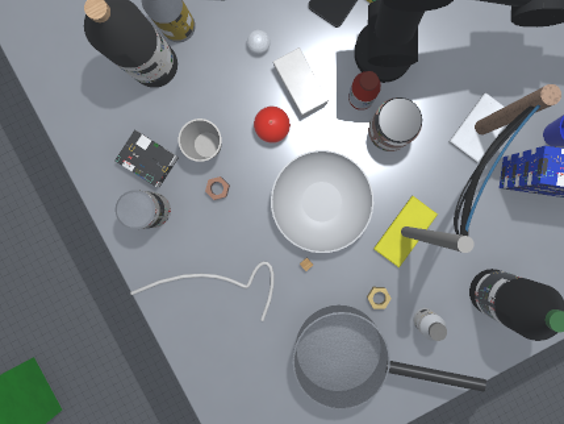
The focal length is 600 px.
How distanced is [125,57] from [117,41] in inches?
1.60

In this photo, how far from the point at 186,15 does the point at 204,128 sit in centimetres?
19.7

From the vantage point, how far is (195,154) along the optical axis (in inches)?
43.86

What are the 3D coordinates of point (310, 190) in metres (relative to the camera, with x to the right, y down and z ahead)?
(0.055, -0.041, 1.133)

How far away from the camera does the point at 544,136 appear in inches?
43.60

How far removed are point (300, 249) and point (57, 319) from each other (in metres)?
1.070

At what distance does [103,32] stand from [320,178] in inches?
17.84

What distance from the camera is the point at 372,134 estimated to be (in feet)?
3.544

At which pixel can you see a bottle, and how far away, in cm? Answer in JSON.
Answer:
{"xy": [430, 324], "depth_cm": 102.5}

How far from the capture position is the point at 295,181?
1125 mm

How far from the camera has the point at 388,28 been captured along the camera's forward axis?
0.887 meters

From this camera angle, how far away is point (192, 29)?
1.129 meters

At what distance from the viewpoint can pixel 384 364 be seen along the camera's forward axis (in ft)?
3.515

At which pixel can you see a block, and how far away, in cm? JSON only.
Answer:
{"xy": [300, 82], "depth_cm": 109.4}

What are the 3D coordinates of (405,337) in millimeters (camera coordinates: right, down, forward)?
(235, 239, 1130)

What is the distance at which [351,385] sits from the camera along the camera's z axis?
113.0cm
